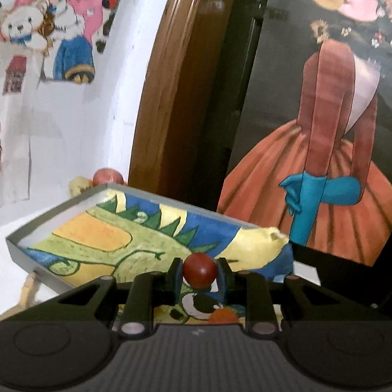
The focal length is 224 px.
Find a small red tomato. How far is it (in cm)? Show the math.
Position in the image: (199, 269)
Edge pixels: (200, 252), (200, 289)
Size in the image = 289 - 252 = 37 px
True size ≈ 2.5 cm
Depth = focal length · true size / size in the image = 224 · 2.5 / 37 = 15.1 cm
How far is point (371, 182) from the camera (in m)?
0.512
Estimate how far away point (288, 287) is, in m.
0.088
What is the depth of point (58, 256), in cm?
24.8
